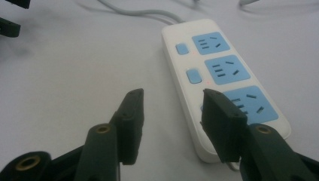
| d_depth(the point at [159, 55], the power strip located at [221, 75]) (cm) | 6.7 |
| depth of the point at [44, 90] (cm) | 20.2 |
| direct distance the power strip located at [221, 75]–the point at [44, 90] (cm) | 20.7 |
